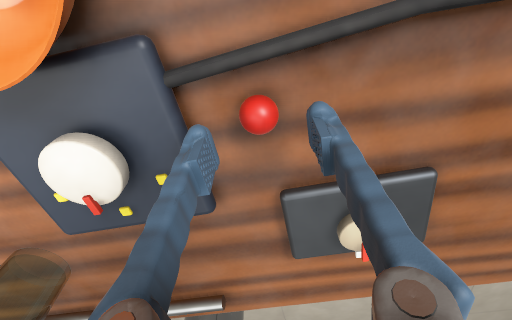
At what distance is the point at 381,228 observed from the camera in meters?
0.09

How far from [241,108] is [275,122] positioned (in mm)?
26

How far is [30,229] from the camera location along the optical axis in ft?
0.94

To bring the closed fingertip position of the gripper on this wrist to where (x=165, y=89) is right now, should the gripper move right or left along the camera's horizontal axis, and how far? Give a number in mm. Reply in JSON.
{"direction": "left", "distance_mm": 67}

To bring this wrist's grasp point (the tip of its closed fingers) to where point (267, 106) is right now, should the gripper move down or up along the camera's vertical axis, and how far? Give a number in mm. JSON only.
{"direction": "up", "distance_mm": 22}

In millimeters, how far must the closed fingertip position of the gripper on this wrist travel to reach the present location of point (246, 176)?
77

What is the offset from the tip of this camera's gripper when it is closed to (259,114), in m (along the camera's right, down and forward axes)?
(-0.001, -0.016, 0.006)

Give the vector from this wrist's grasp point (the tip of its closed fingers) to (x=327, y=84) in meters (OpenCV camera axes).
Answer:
(0.050, -0.041, 0.022)

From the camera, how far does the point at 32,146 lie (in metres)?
0.21

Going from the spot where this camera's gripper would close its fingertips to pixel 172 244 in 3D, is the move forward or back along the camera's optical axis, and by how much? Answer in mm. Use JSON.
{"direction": "back", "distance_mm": 66}

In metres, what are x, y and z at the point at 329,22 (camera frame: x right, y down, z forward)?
(0.046, -0.086, 0.167)

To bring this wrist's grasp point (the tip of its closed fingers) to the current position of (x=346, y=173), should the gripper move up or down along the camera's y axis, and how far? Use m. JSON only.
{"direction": "down", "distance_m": 0.021}

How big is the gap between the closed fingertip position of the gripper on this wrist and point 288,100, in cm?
4.8

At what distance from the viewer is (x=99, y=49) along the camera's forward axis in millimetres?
171

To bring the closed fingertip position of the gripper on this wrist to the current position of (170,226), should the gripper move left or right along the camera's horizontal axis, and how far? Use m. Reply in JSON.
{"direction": "left", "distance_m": 0.039}

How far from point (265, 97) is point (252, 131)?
2.6 cm

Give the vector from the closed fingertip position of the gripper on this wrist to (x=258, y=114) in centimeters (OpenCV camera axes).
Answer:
(-0.1, -1.6, 0.6)

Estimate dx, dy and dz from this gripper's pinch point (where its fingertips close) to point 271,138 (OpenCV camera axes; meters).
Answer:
(0.010, -0.003, 0.048)

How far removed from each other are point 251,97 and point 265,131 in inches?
1.03

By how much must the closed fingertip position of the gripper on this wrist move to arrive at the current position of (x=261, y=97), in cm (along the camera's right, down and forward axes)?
(0.1, -2.9, 1.1)
